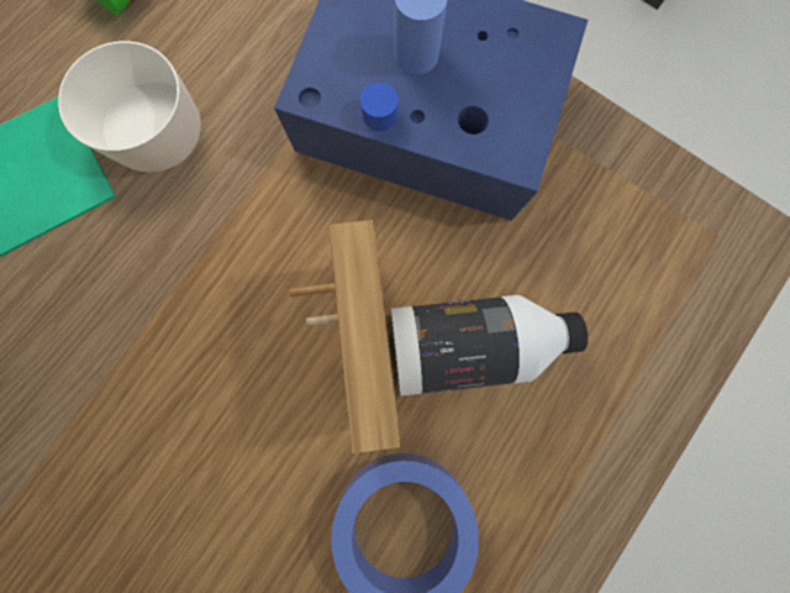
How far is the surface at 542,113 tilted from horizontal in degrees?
Roughly 0°
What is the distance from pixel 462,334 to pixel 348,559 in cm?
Roughly 18 cm
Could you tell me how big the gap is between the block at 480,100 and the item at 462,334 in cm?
Roughly 7 cm
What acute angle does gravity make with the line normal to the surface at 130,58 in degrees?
Roughly 85°
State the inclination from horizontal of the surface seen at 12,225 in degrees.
Roughly 0°
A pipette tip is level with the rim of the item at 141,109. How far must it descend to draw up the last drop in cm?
Roughly 4 cm
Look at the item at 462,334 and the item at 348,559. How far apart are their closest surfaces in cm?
Roughly 5 cm
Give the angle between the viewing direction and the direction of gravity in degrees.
Roughly 9°
